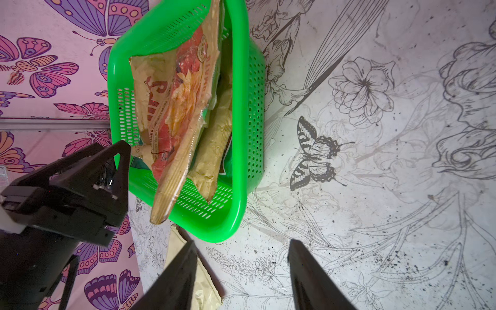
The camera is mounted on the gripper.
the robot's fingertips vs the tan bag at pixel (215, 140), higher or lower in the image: lower
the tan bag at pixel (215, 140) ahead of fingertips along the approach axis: 15.7 cm
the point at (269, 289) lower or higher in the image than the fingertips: lower
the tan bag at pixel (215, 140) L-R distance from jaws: left: 4.1 cm
